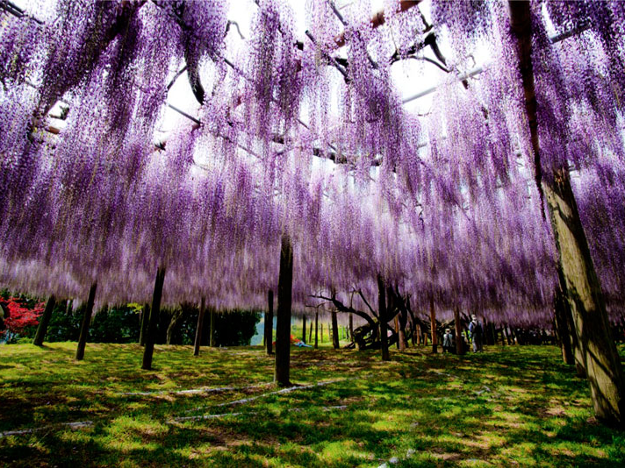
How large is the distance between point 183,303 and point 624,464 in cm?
2083

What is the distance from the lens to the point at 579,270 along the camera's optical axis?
4.33 metres

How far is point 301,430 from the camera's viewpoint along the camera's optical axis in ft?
14.3

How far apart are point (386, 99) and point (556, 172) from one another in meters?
2.95

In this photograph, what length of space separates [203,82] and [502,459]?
6.38m

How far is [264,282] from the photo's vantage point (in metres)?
13.4

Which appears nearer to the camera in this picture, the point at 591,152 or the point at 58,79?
the point at 58,79

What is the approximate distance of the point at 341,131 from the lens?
6.16 meters

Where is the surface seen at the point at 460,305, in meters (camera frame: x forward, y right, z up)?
(17.92, 8.58, -4.13)

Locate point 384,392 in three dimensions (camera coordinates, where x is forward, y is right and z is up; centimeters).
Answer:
(676, 156, -341)

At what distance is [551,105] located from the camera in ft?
16.2

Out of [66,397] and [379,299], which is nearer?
[66,397]

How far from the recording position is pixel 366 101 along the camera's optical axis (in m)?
4.96

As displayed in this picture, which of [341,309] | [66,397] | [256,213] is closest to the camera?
[66,397]

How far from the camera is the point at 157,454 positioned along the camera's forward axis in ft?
11.4

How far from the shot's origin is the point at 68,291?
15772 mm

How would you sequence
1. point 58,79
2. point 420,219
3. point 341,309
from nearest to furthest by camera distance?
point 58,79
point 420,219
point 341,309

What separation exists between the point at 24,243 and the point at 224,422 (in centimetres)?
968

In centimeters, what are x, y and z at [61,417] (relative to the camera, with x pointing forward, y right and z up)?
(467, -357, -262)

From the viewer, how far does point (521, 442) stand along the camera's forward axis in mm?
3720

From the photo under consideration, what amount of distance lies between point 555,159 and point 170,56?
5.78 meters

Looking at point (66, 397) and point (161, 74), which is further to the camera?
point (66, 397)

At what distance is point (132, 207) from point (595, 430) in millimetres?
9698
